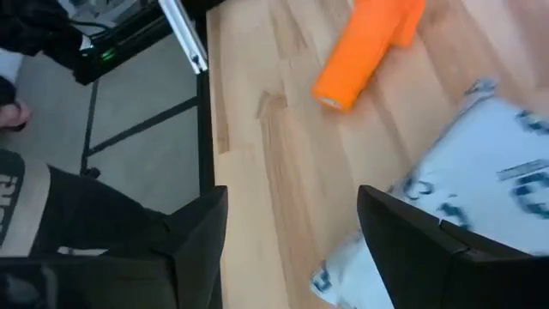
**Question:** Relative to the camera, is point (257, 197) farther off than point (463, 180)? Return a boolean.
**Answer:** True

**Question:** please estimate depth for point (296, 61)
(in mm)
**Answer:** 310 millimetres.

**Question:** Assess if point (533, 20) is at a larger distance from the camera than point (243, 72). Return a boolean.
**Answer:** False

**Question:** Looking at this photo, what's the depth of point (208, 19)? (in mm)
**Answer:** 412 millimetres.

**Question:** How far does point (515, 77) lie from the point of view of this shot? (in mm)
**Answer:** 208 millimetres.

